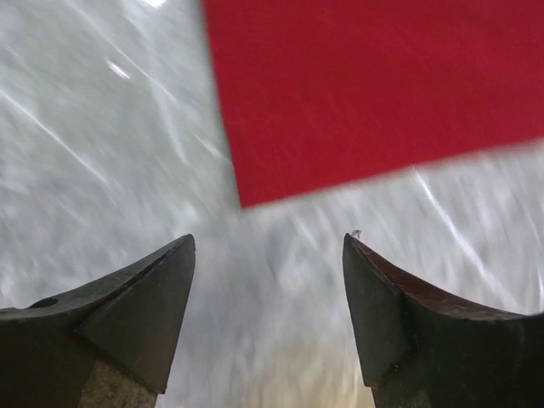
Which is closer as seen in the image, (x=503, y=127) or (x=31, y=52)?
(x=31, y=52)

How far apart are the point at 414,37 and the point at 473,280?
0.555ft

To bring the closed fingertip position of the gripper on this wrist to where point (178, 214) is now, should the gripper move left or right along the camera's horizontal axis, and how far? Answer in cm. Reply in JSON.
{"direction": "left", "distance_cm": 4.9}

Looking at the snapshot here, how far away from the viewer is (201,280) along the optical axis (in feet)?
0.637

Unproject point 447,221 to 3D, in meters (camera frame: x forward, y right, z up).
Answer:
(0.218, 0.111, -0.013)

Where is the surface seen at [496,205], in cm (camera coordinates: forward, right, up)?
(22.3, 14.7, -0.2)

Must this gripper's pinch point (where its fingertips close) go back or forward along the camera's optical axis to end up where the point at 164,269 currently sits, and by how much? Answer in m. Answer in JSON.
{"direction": "back", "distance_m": 0.038}

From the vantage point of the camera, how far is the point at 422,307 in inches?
2.79

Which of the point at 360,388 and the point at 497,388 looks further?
the point at 360,388

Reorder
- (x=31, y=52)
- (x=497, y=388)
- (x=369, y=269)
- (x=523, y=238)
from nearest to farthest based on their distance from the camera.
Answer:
1. (x=497, y=388)
2. (x=369, y=269)
3. (x=31, y=52)
4. (x=523, y=238)

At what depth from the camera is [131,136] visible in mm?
166

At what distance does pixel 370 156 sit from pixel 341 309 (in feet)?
0.335

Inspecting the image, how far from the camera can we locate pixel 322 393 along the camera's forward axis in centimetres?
23.7

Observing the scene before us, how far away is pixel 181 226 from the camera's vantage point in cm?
18.3

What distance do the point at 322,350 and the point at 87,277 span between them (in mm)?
154

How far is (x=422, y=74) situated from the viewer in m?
0.184

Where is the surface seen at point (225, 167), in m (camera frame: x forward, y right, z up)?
(0.180, -0.028, 0.018)

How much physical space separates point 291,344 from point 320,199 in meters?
0.100

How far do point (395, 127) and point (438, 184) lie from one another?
50mm

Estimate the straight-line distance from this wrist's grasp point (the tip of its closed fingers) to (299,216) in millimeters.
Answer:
51

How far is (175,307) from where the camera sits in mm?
122

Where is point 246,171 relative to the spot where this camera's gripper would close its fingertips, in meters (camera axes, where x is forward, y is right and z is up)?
(0.033, -0.012, 0.035)

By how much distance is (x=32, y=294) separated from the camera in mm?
177

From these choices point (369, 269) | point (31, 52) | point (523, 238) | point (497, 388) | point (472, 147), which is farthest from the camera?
point (523, 238)

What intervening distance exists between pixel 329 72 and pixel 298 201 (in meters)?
0.071

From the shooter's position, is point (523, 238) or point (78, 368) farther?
point (523, 238)

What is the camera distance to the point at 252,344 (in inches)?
8.41
